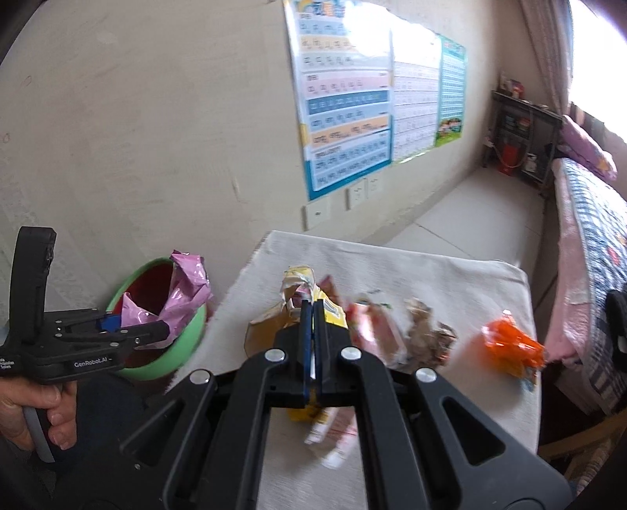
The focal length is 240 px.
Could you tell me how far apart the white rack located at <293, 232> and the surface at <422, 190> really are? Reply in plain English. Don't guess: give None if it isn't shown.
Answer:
None
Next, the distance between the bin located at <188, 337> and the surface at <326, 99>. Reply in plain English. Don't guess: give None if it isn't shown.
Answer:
Measured in 3D, the distance from the bin located at <188, 337> to the surface at <326, 99> is 61.2 centimetres.
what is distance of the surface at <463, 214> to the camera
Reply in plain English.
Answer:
The image puts the surface at <463, 214> at a depth of 124.1 centimetres.
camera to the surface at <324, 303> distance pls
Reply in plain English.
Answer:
The z-distance from the camera to the surface at <324, 303> is 12.4 centimetres.
